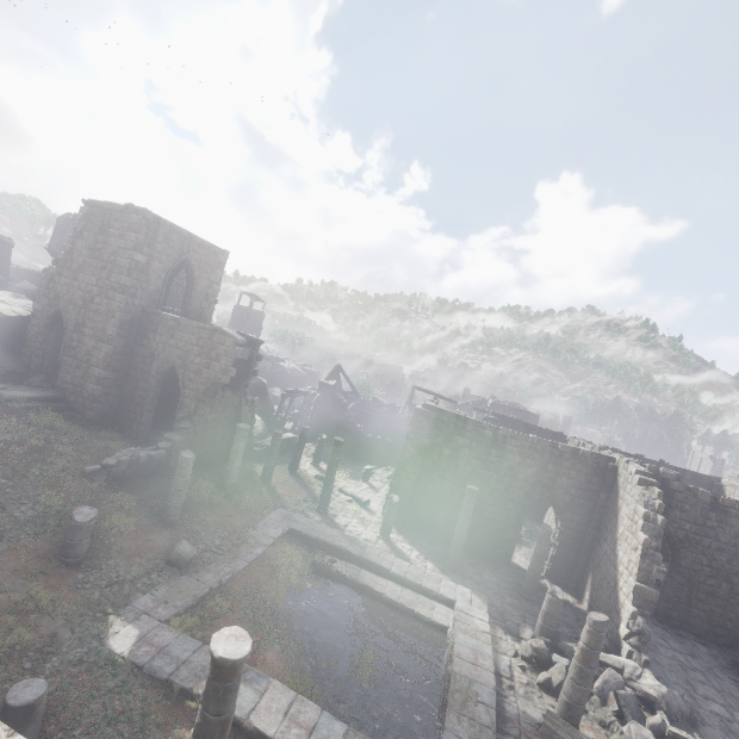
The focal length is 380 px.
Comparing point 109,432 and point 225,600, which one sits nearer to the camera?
point 225,600

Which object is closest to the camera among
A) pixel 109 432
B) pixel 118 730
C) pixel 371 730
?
pixel 118 730

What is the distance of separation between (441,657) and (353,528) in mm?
7540

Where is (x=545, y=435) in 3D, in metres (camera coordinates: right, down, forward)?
(13.22, 5.03, 28.55)

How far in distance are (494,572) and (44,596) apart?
57.2 ft

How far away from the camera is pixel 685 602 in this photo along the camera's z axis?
17836 millimetres

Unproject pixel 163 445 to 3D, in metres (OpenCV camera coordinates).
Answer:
(-8.91, 3.32, 16.55)

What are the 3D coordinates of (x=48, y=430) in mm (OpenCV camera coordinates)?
(-12964, 2511, 15436)

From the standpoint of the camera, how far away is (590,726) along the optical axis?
35.3 feet

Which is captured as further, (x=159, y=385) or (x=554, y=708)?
(x=159, y=385)

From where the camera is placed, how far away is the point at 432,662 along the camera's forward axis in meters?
12.0

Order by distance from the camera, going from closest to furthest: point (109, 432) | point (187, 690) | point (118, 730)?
point (118, 730), point (187, 690), point (109, 432)

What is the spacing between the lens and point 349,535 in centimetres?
1814

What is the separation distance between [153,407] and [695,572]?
88.9ft

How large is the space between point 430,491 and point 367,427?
17738mm

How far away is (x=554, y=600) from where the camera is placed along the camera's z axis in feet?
44.2

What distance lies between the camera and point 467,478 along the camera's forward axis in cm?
2063

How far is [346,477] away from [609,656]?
17219 mm

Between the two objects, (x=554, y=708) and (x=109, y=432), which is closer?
(x=554, y=708)

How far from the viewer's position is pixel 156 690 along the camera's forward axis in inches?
328

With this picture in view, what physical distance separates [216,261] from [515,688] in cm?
2396

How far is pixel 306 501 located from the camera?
20.4 meters

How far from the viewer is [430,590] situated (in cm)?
1500
